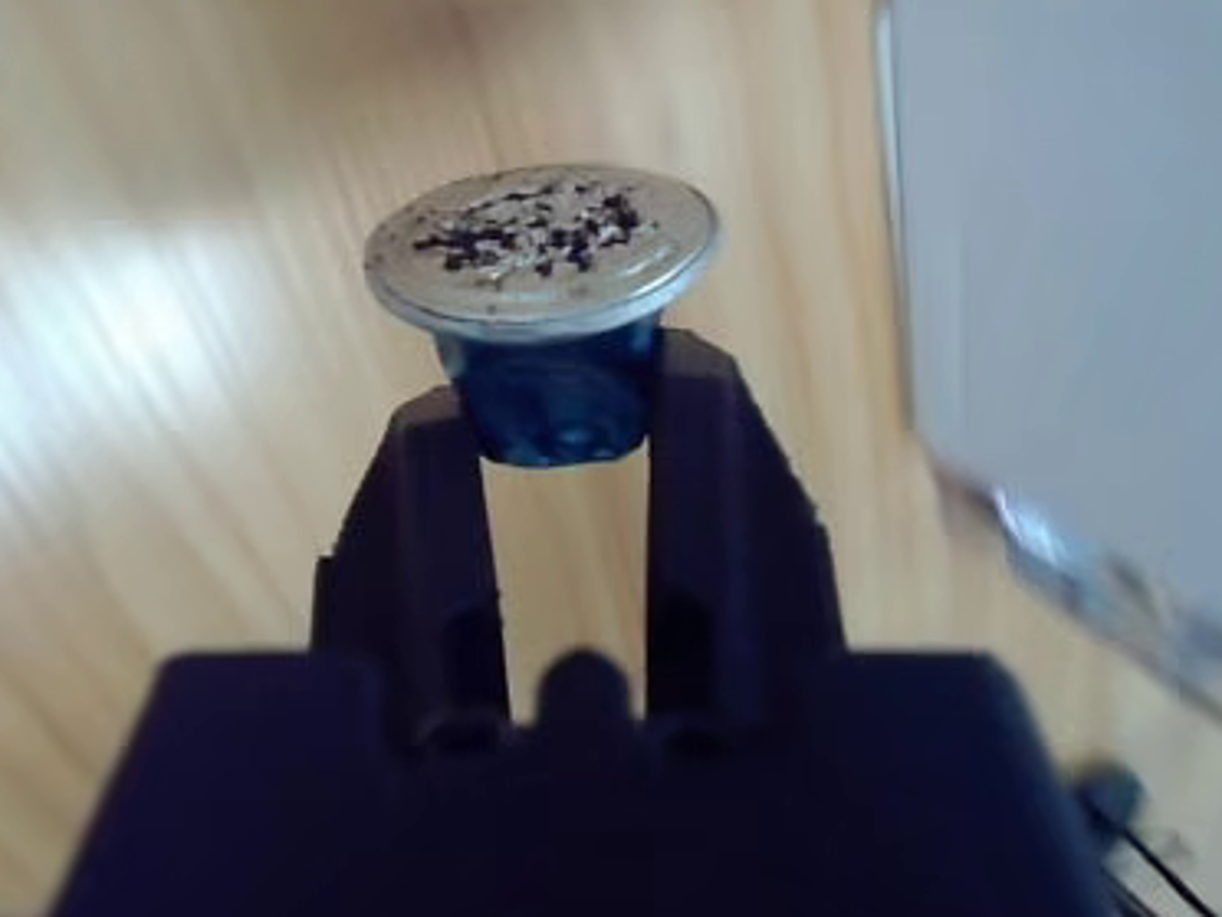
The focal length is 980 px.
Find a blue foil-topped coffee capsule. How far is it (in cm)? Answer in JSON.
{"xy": [543, 271], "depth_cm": 9.7}
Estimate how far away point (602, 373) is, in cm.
10.3
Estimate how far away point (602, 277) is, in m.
0.095
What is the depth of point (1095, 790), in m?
0.428
